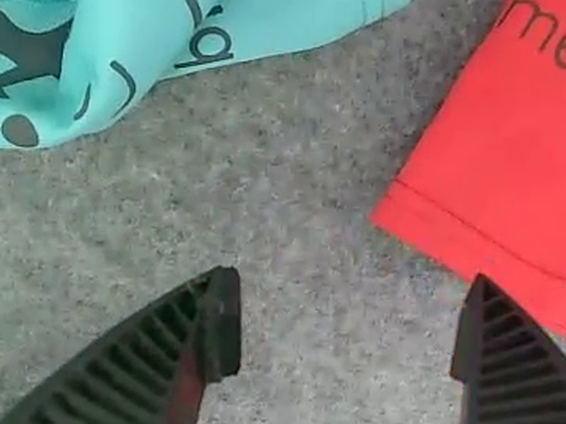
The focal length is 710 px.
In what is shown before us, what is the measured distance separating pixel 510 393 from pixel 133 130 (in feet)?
0.581

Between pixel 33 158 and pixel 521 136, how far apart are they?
16.6cm

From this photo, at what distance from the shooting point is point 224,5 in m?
0.218

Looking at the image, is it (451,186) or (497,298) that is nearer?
(497,298)

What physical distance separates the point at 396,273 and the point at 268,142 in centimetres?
7.3

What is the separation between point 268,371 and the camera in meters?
0.283

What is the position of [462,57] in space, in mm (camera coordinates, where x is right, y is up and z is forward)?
(65, 56, 255)

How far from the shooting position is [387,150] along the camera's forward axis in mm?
261

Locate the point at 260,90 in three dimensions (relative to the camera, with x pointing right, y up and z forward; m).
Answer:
(-0.008, 0.043, 0.248)

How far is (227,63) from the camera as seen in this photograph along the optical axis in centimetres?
22.5

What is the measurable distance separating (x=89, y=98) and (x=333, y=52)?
0.093 m

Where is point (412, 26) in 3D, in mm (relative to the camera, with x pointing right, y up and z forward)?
(46, 66, 249)

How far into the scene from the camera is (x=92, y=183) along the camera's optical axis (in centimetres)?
25.0

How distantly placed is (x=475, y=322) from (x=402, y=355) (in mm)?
178

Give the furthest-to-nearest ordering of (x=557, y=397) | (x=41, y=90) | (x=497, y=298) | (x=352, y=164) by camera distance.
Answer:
(x=352, y=164) → (x=41, y=90) → (x=497, y=298) → (x=557, y=397)

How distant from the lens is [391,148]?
261 mm

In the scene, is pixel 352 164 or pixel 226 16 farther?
pixel 352 164

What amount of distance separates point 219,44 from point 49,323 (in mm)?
122

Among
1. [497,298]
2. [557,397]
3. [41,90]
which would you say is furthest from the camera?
[41,90]

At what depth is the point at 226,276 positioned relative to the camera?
132 mm

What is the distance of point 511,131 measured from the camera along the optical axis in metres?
0.237

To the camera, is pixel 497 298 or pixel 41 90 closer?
pixel 497 298

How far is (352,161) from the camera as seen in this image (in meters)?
0.261
